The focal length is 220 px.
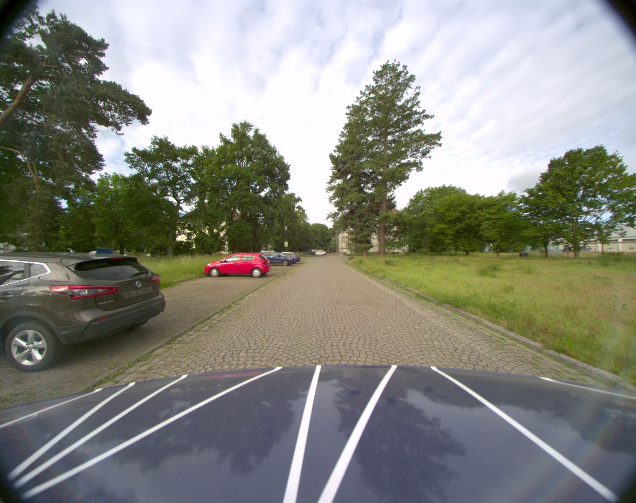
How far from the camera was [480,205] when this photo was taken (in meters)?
34.8

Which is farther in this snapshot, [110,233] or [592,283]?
[110,233]

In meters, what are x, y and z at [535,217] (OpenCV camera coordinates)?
(27.74, -4.63, 28.61)

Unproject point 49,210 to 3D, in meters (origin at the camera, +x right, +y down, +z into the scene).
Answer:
(-20.92, -3.35, 17.34)

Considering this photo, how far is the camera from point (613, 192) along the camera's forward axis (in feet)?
70.9

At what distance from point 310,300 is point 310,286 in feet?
9.54

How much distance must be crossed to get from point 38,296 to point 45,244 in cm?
2408

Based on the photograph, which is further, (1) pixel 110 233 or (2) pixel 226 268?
(1) pixel 110 233

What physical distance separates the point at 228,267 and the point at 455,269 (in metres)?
15.7

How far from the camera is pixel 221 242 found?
4133 centimetres

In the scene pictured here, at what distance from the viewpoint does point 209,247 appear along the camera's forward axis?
5769 centimetres

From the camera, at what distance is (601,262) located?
57.3 feet

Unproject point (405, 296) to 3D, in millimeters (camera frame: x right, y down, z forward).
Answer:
(3188, 1575, 8281)

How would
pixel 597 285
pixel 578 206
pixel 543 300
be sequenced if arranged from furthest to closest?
pixel 578 206
pixel 597 285
pixel 543 300

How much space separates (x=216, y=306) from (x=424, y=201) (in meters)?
57.0

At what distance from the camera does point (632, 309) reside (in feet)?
19.6

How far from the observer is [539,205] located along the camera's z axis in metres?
25.2

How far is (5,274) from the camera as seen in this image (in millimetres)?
2978

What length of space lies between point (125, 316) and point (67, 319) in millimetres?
683

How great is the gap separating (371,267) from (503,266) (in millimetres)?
10267

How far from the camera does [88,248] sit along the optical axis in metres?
40.1

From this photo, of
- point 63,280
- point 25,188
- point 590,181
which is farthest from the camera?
point 590,181

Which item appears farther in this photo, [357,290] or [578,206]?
[578,206]
